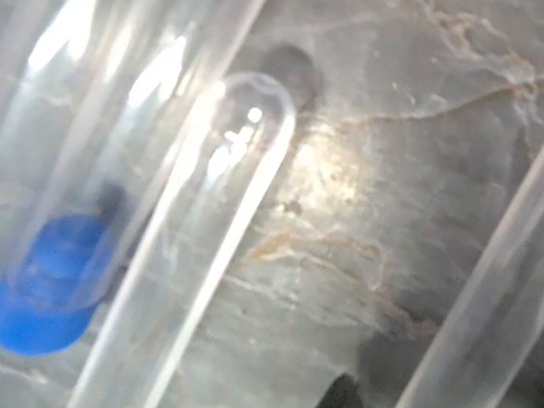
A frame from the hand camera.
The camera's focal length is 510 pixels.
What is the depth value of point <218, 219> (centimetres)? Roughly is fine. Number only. 10
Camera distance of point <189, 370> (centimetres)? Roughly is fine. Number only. 12
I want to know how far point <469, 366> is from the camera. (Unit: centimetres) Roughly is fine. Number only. 9
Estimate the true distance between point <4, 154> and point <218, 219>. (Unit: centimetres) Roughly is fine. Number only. 4
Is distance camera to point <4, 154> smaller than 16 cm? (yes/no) Yes.
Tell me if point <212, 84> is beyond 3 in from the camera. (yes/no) Yes.
